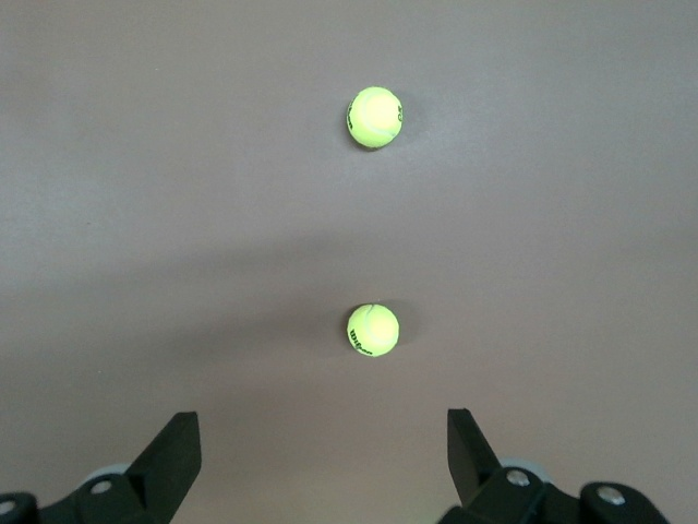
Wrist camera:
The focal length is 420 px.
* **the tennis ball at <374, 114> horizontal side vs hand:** right
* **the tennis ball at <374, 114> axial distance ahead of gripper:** 341 mm
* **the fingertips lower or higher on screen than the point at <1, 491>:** higher
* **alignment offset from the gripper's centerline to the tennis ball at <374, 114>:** 40 mm right / 192 mm up
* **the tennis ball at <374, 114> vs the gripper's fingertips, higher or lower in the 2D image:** higher
